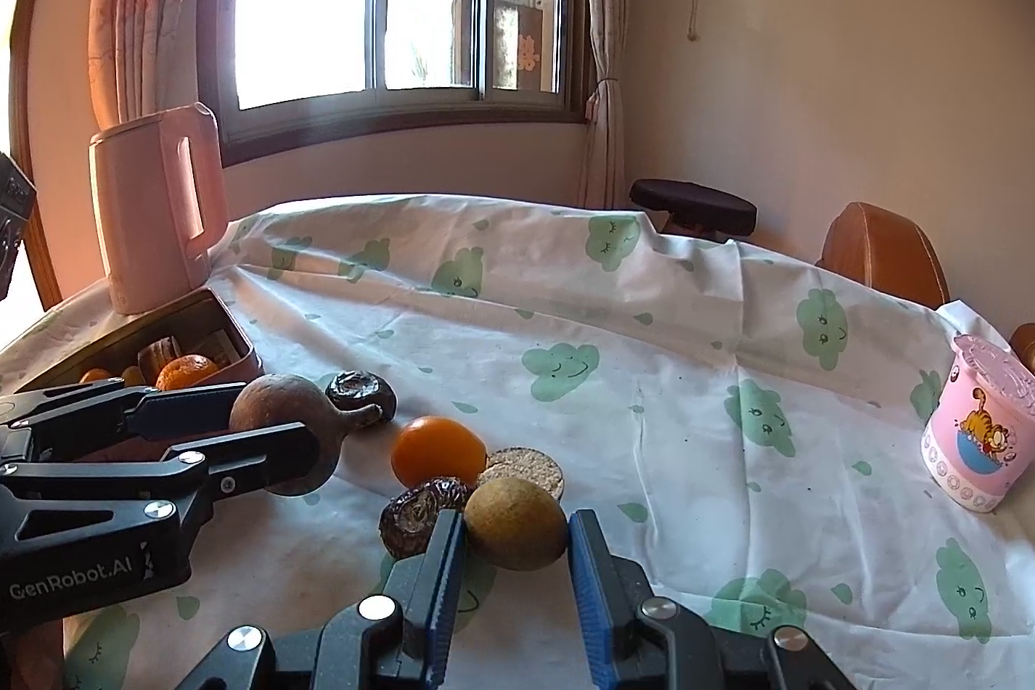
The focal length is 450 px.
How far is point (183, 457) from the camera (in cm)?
9.7
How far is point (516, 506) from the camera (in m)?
0.112
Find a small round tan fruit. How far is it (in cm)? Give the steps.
Pixel: (517, 524)
Edges: (466, 524), (566, 524)
Size in pixels = 566 − 466 = 100 px
Physical size ≈ 2.6 cm
Depth = focal length × physical size ÷ size in pixels = 450 × 2.6 ÷ 100 = 11.7 cm
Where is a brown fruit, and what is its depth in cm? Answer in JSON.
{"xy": [275, 397], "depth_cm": 13.8}
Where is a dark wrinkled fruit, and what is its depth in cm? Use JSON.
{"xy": [408, 518], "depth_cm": 15.3}
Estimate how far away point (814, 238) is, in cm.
172.5
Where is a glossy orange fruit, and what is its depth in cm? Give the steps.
Pixel: (432, 446)
Edges: (391, 451), (485, 450)
Size in pixels = √((485 − 391)² + (451 − 450)²) = 94 px
Physical size ≈ 4.0 cm
Depth = focal length × physical size ÷ size in pixels = 450 × 4.0 ÷ 94 = 19.1 cm
